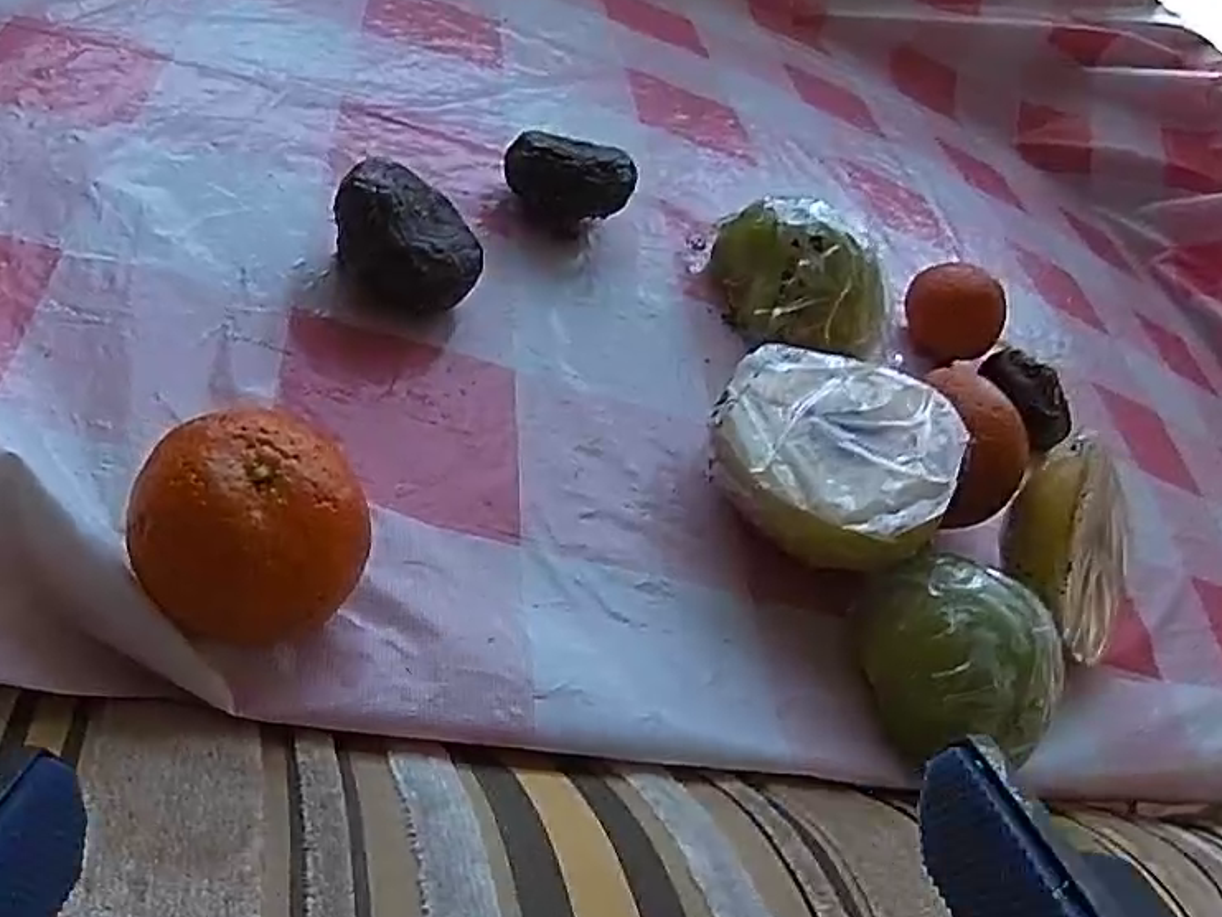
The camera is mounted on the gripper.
If a loop walks image rows from top to bottom, which of the dark fruit at (401, 241) or the orange at (246, 525) does it hit last?
the orange

If a robot wrongly reported which side of the green fruit at (960, 658) the dark fruit at (401, 241) is on, what did it report, right or left?
right

Would a hand coming straight in from the right edge of the frame pass the dark fruit at (401, 241)'s horizontal position before reaching the green fruit at (960, 658)'s?
no

